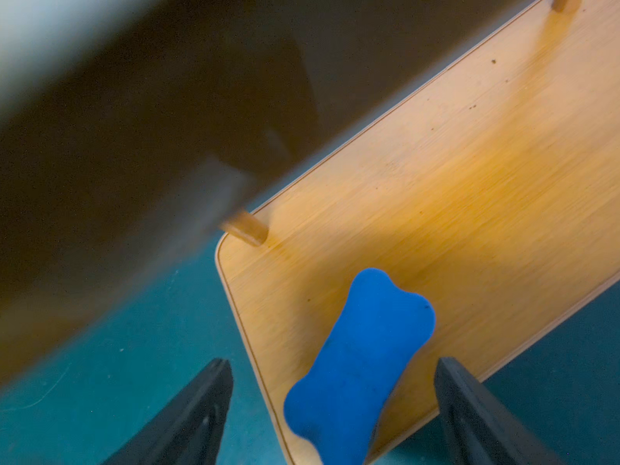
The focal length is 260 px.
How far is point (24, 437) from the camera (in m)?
0.170
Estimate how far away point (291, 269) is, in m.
0.157
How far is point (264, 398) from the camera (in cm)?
13.7
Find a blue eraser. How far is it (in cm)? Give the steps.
Location: (384, 326)
Edge pixels: (321, 350), (392, 388)
Apparent size = √((392 − 321)² + (388 − 350)²) = 81 px
Physical size ≈ 3.1 cm
Depth = focal length × physical size ÷ apparent size = 260 × 3.1 ÷ 81 = 10.0 cm
